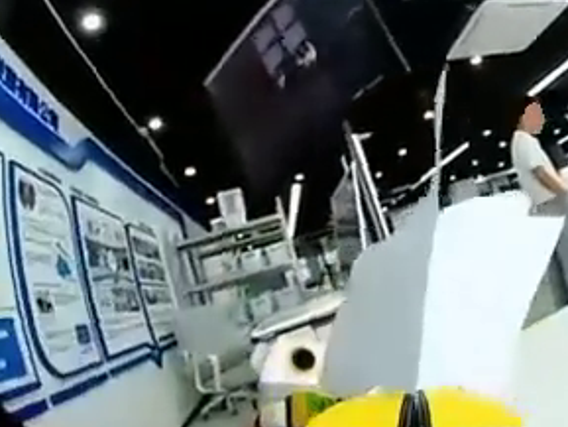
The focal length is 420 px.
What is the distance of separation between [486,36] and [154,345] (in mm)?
3898

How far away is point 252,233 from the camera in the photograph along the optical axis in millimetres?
5321

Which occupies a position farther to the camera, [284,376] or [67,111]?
[67,111]

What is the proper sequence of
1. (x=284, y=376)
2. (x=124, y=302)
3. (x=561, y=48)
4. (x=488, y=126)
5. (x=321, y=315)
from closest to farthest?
1. (x=284, y=376)
2. (x=321, y=315)
3. (x=124, y=302)
4. (x=561, y=48)
5. (x=488, y=126)

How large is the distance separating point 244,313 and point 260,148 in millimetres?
4208

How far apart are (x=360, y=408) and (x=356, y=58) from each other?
77.8 cm

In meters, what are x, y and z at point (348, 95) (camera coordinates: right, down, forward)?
(0.127, -0.243, 0.825)

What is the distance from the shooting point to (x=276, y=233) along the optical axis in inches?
207.50

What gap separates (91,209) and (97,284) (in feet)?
1.881

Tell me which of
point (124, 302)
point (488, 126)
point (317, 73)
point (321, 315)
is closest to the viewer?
point (321, 315)

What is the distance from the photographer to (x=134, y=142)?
417.9 cm

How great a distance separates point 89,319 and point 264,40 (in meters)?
2.151

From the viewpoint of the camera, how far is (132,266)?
11.453ft

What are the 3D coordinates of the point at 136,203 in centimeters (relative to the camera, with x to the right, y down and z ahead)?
(-154.1, -9.0, 409.6)

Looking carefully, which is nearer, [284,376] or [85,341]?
[284,376]

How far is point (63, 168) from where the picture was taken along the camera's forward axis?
2536 mm

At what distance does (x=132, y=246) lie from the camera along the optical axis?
11.938 feet

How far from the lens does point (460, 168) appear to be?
211.70 inches

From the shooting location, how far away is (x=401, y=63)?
2.359 ft

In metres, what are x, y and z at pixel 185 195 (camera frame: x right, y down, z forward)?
(-1.473, -0.248, 6.035)

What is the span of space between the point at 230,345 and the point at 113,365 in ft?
2.870

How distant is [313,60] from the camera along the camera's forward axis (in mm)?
860

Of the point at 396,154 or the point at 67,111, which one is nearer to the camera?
the point at 67,111
